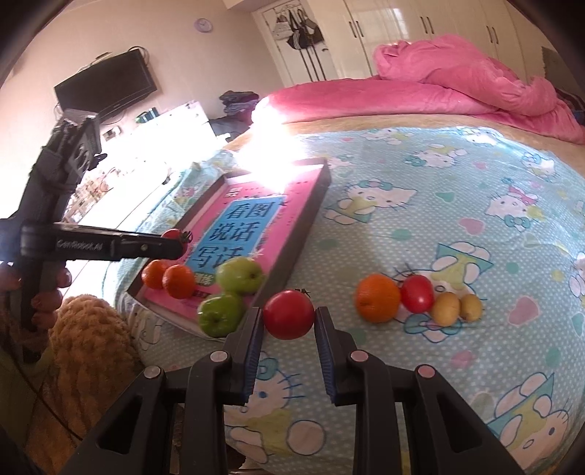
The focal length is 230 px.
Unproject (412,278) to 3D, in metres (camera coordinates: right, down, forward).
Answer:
(0.097, 0.018, 0.158)

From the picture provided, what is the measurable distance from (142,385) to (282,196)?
309 mm

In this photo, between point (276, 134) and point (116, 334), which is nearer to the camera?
point (116, 334)

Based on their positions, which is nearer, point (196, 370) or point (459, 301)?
point (196, 370)

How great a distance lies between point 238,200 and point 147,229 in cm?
27.5

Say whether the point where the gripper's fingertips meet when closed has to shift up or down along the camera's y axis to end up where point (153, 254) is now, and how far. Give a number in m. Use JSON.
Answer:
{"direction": "up", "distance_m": 0.038}

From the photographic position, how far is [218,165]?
54.4 cm

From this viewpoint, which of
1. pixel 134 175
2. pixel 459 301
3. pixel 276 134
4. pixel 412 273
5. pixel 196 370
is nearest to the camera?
pixel 196 370

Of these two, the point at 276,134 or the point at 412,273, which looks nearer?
the point at 412,273

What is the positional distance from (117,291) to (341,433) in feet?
1.304

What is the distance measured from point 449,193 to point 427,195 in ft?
0.113

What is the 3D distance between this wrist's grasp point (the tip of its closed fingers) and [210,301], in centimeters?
7.5

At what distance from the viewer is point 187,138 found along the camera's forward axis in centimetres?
126.9

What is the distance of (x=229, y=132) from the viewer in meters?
1.492

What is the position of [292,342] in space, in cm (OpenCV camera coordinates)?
(0.2, 7.2, 17.7)

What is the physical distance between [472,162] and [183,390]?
1.433 ft

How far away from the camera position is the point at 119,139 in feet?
3.328

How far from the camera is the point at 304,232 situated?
253 millimetres

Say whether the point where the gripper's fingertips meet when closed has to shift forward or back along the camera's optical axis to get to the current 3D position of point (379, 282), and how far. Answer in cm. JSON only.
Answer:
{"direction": "forward", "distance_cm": 3.2}

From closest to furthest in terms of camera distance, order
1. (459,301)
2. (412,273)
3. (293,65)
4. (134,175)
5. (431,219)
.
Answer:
(459,301) < (412,273) < (431,219) < (134,175) < (293,65)

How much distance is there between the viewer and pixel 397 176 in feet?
0.952

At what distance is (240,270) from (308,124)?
0.635 m

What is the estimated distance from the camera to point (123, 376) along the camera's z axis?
7.46 inches

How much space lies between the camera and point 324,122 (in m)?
0.610

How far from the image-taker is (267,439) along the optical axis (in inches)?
4.94

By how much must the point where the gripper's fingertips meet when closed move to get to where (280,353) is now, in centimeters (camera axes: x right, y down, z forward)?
(-0.9, 4.4, 4.4)

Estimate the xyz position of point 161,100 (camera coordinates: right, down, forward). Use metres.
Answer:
(-1.042, -1.257, 1.263)
